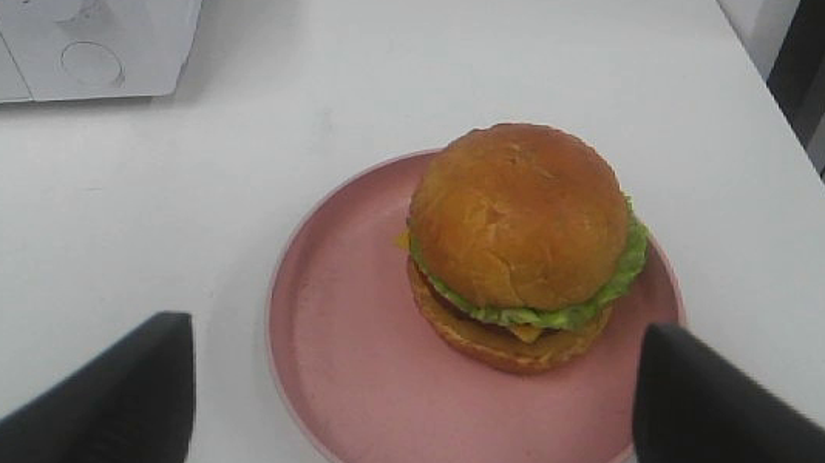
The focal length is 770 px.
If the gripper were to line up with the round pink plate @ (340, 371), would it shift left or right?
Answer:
left
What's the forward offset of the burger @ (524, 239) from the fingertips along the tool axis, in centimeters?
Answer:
about 18.0 centimeters
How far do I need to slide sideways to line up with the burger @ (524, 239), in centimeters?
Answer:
4.4 centimeters to the right
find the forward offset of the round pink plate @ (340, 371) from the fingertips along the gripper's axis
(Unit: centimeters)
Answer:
about 20.5 centimeters
